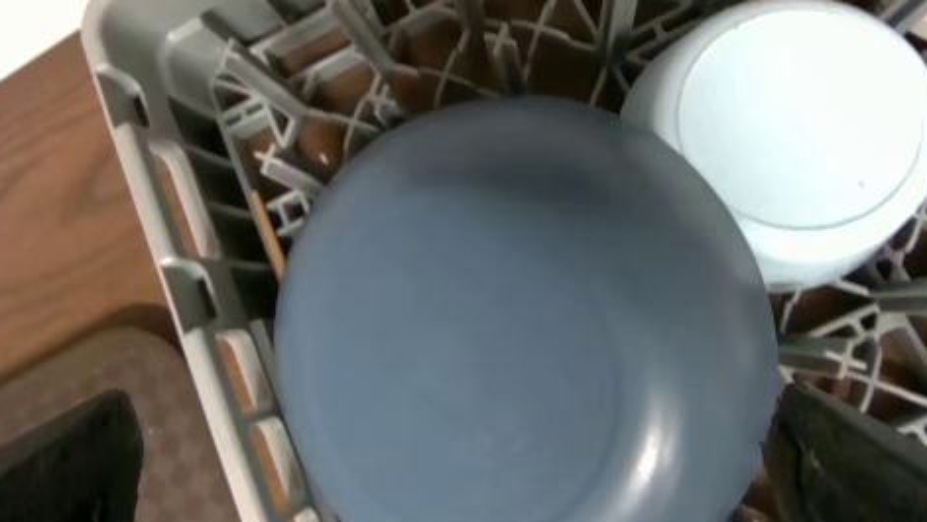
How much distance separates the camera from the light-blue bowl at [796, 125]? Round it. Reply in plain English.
Seen from the camera, the light-blue bowl at [796, 125] lies at a depth of 22 cm.
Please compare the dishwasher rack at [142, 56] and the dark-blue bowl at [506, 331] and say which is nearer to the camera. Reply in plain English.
When the dishwasher rack at [142, 56] and the dark-blue bowl at [506, 331] are compared by distance to the camera, the closer is the dark-blue bowl.
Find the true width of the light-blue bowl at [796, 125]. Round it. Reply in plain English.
From the image, the width of the light-blue bowl at [796, 125] is estimated at 10 cm.
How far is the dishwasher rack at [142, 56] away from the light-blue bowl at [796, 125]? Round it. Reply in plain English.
The real-world distance between the dishwasher rack at [142, 56] and the light-blue bowl at [796, 125] is approximately 29 cm.
